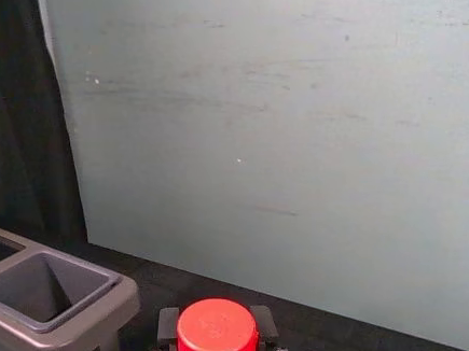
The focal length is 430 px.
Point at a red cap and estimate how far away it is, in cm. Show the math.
Position in the image: (216, 327)
Edges: (178, 349), (256, 349)
Apparent size = 256 - 178 = 78 px
Actual size: about 2.5 cm
Depth = focal length * actual size / apparent size = 430 * 2.5 / 78 = 13.8 cm
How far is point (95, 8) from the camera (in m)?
0.830
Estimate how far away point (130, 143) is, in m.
0.895
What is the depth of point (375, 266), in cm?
70.4
